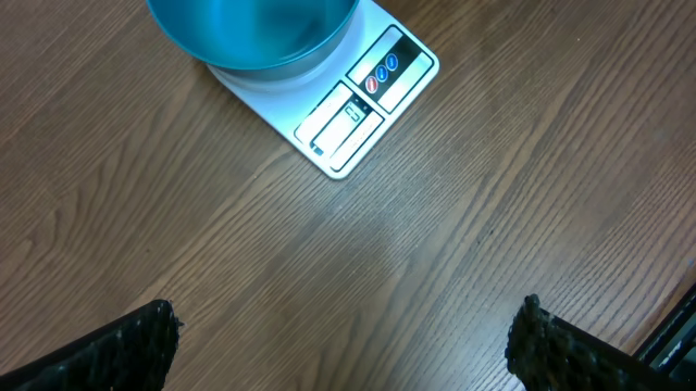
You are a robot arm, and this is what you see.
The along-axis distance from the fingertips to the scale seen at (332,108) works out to 0.256 metres.
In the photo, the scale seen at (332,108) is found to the left of the gripper.
